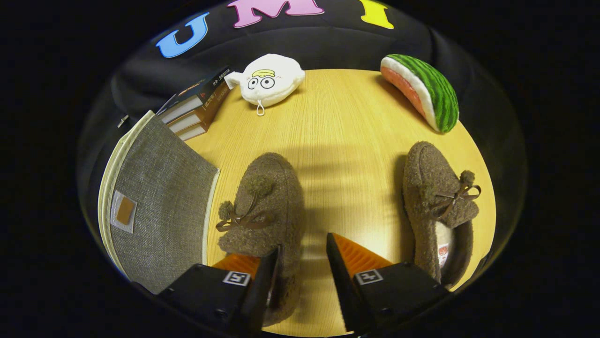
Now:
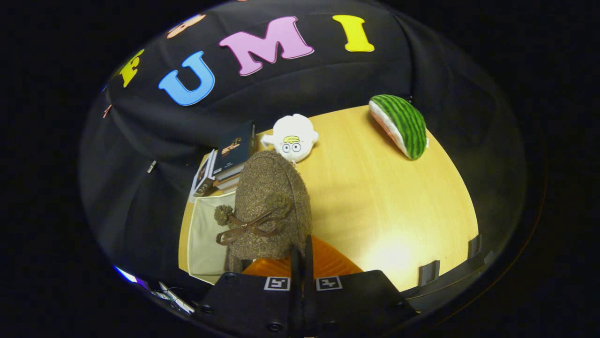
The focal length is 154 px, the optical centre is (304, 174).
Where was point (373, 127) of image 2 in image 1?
[384, 88]
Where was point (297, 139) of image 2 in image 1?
[271, 73]
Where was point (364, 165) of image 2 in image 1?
[370, 123]
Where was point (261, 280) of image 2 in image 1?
on the gripper
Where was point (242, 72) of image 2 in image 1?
[237, 24]
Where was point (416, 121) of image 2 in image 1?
[446, 85]
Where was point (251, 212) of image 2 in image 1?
moved
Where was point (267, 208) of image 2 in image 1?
moved
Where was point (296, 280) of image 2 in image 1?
on the gripper
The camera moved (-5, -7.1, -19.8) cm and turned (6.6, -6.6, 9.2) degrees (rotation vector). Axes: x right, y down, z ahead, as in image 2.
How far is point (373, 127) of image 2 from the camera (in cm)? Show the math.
Same point in image 1: (384, 88)
Lens distortion: too large to triangulate
Depth by eye: about 54.4 cm
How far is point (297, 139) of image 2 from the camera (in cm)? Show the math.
Same point in image 1: (271, 73)
Lens distortion: too large to triangulate
Depth by eye: about 49.8 cm
